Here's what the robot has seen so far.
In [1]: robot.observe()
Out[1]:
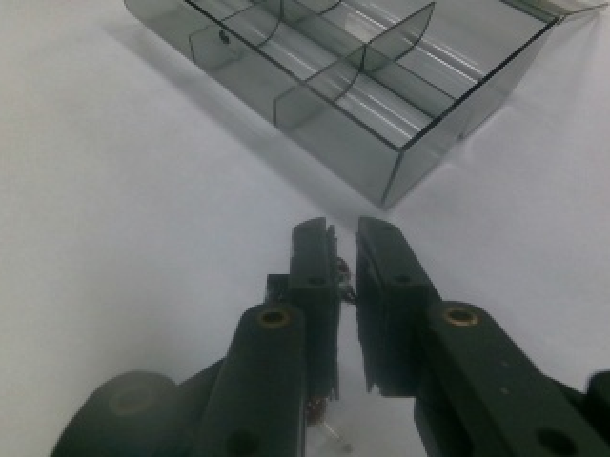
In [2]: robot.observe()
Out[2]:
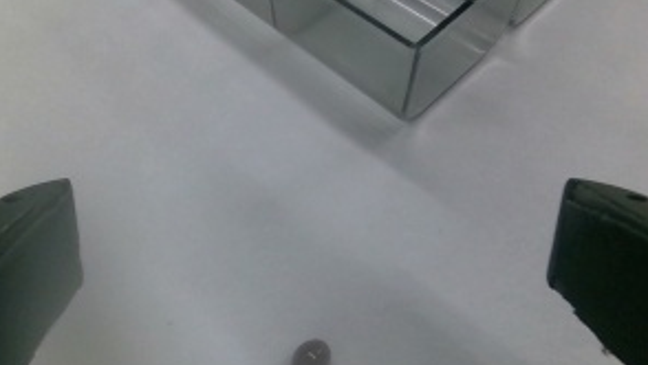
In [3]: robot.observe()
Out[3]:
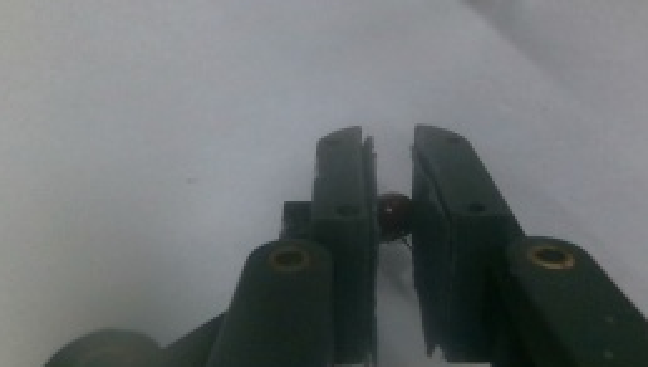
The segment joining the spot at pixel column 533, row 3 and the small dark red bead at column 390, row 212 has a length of 0.08 metres.
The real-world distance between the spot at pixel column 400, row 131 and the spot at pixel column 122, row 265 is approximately 0.07 metres.
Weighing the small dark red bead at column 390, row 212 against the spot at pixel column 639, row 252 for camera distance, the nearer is the small dark red bead at column 390, row 212.
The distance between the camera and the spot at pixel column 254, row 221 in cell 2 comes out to 0.15 metres.
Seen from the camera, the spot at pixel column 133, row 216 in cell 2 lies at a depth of 0.15 metres.
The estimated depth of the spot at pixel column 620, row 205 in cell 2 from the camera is 0.08 metres.
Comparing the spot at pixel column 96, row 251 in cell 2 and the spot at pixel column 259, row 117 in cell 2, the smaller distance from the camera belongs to the spot at pixel column 96, row 251 in cell 2.
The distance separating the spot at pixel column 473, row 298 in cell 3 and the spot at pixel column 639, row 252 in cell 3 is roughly 0.07 metres.
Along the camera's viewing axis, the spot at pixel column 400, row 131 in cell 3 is 0.13 metres out.
